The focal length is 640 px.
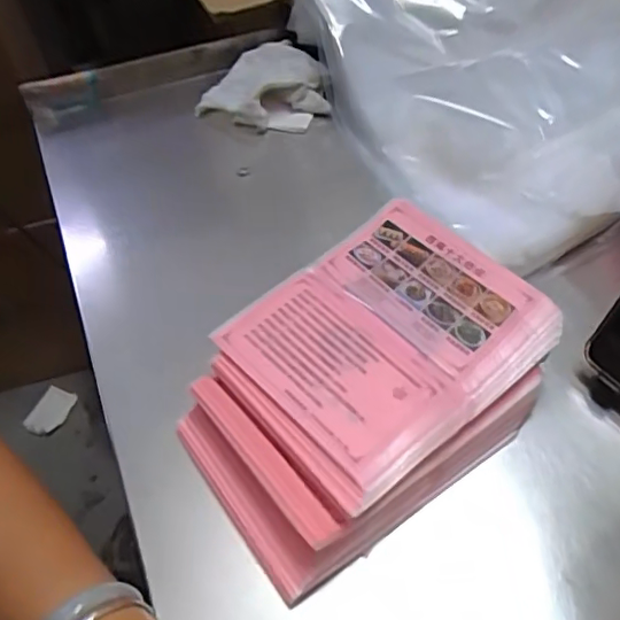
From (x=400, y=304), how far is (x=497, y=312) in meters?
0.058

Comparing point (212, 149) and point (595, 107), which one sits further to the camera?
point (212, 149)

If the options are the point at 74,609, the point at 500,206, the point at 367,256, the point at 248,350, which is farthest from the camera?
the point at 500,206

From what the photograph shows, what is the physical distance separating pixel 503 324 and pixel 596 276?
13.6 cm

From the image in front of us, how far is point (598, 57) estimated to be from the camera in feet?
1.775

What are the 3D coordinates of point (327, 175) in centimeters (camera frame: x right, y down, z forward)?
(1.6, -12.3, 58.0)

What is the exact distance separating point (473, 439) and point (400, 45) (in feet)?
1.213

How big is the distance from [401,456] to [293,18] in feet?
1.419

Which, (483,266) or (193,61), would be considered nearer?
(483,266)

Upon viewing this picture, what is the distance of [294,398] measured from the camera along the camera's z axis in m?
0.348

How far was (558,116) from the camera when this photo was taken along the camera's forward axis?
1.673 ft

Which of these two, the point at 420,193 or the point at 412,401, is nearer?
the point at 412,401

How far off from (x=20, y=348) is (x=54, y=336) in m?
0.087

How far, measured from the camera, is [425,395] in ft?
1.129

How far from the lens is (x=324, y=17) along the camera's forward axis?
22.43 inches

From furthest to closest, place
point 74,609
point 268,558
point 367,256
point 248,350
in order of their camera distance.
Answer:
point 367,256 → point 248,350 → point 268,558 → point 74,609

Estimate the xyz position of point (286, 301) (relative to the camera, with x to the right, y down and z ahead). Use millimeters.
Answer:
(-14, -5, 387)

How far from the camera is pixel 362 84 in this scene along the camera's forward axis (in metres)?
0.555

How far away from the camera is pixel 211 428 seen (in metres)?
0.364

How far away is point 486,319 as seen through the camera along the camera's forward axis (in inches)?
14.76

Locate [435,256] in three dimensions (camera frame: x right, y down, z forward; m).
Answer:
(0.080, -0.034, 0.403)

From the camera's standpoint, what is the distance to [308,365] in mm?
361

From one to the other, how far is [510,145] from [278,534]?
0.330 meters
